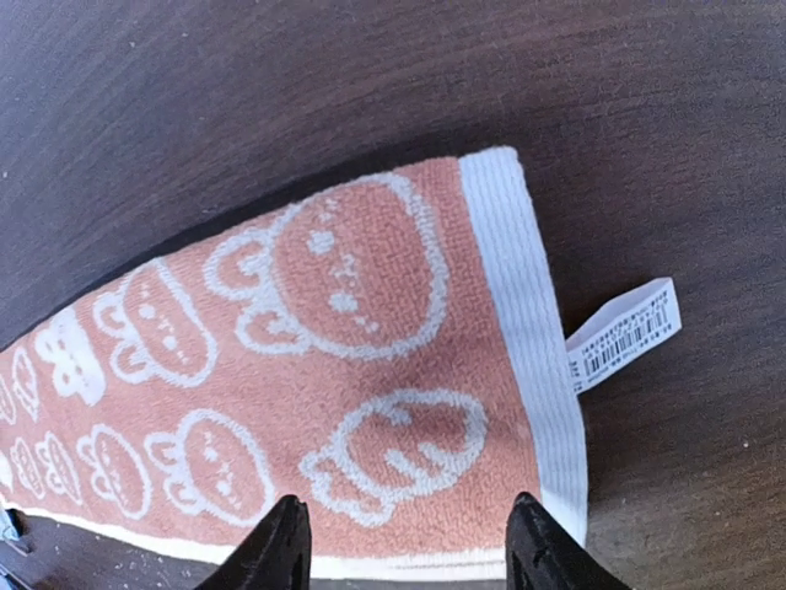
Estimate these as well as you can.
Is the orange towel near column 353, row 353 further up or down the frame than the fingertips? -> Up.
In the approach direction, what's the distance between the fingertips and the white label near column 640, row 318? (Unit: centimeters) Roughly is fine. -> About 2 cm.
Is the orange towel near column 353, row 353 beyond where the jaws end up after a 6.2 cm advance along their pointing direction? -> Nope.
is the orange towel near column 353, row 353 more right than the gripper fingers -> Nope.
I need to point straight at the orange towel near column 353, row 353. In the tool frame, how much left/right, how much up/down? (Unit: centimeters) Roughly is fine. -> Left: 1 cm, up: 3 cm.
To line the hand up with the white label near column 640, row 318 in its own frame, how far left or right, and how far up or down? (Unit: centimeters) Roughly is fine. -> Right: 6 cm, up: 4 cm.
